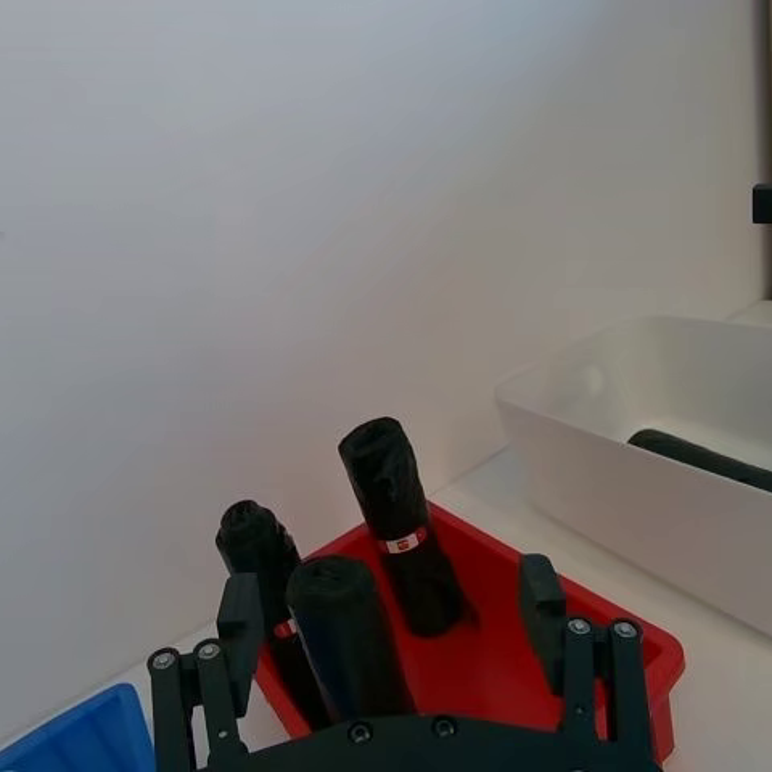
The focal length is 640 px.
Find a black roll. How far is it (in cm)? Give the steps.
Location: (377, 451)
Opposite edges: (377, 538), (429, 518)
Apparent span = sqrt((429 - 377)^2 + (538 - 518)^2) = 56 px
Physical span ≈ 3.7 cm
Distance from the camera = focal length * physical span / apparent span = 640 * 3.7 / 56 = 42.3 cm
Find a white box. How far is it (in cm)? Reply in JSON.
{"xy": [769, 398], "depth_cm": 50.8}
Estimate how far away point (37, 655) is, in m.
0.477
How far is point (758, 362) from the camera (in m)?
0.507
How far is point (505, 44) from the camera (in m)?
0.582
